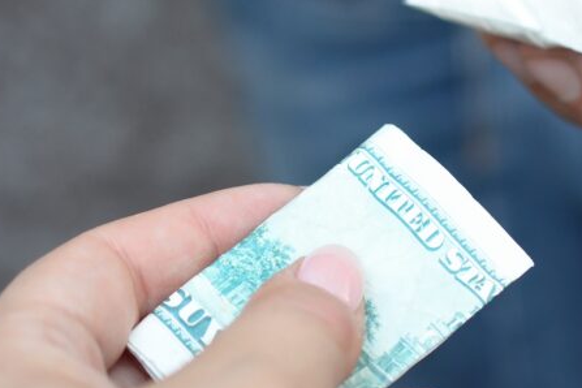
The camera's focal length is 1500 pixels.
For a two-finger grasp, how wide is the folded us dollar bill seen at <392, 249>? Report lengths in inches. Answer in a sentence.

From the image, the width of the folded us dollar bill seen at <392, 249> is estimated at 1.6 inches.

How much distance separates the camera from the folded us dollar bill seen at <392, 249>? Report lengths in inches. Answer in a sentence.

From the viewpoint of this photo, the folded us dollar bill seen at <392, 249> is 10.8 inches away.

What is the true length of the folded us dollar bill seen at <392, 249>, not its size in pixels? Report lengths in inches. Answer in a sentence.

Based on the photo, the length of the folded us dollar bill seen at <392, 249> is estimated at 2.7 inches.

